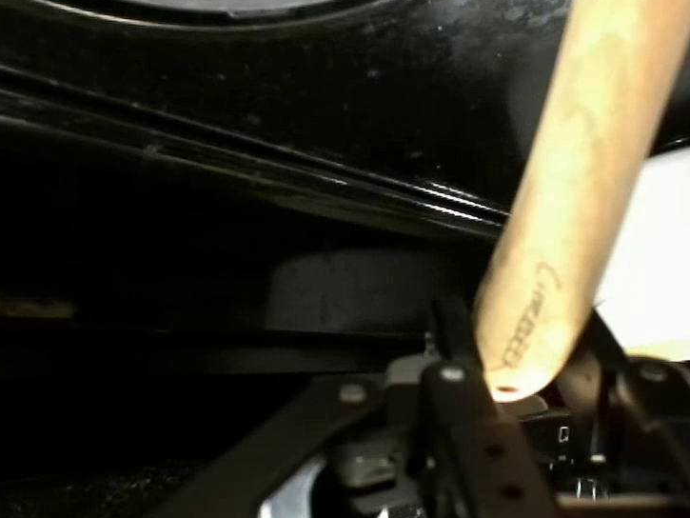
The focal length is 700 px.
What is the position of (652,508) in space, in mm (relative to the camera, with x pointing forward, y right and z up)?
(92, 42, -34)

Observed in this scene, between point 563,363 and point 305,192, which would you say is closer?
point 563,363

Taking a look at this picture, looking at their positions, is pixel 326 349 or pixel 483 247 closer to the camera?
pixel 326 349

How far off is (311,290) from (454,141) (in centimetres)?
11.6

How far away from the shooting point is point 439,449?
0.104 m

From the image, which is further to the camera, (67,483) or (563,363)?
(67,483)

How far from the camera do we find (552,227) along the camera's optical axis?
0.140m

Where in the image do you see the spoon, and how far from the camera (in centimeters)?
(587,150), 13.3 centimeters

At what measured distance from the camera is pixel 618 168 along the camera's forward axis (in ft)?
0.439

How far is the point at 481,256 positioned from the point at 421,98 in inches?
8.78

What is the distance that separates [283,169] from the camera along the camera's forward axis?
37.7 cm

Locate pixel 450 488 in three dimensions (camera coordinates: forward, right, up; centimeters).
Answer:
(9.6, 1.5, -3.2)

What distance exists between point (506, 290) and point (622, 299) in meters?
0.267

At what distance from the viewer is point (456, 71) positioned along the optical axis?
0.311 meters

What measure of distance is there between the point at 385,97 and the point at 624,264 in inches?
6.84

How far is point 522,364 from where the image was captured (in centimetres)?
15.0

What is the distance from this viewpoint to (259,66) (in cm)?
29.1

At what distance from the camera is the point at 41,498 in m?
0.254
